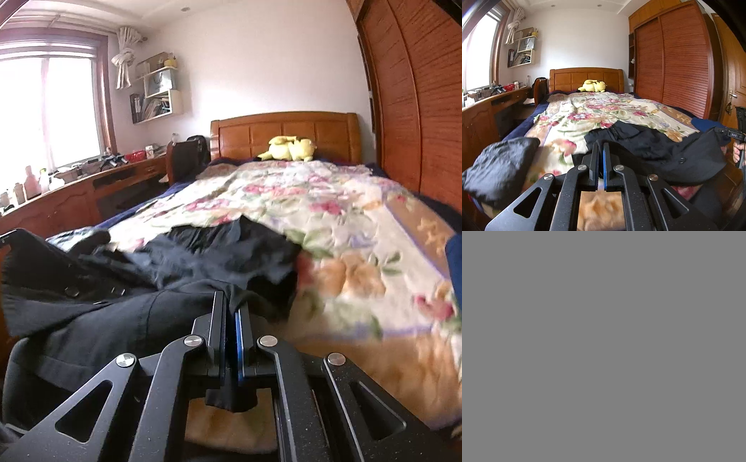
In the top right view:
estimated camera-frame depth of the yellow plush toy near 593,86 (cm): 163
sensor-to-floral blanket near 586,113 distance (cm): 91
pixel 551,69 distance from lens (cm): 171
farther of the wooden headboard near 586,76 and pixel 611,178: wooden headboard near 586,76
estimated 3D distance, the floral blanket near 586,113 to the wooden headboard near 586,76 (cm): 117
